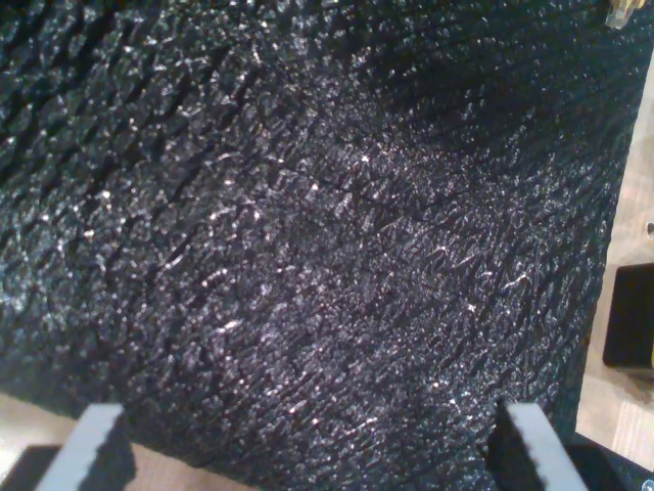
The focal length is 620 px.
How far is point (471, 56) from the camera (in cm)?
28.2
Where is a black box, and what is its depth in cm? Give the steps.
Pixel: (628, 317)
Edges: (628, 265), (628, 372)
Span in the image = 372 - 265 = 107 px
Physical span ≈ 6.8 cm
Distance = focal length × physical span / span in the image = 620 × 6.8 / 107 = 39.4 cm
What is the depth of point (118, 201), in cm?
19.9
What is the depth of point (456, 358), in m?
0.248
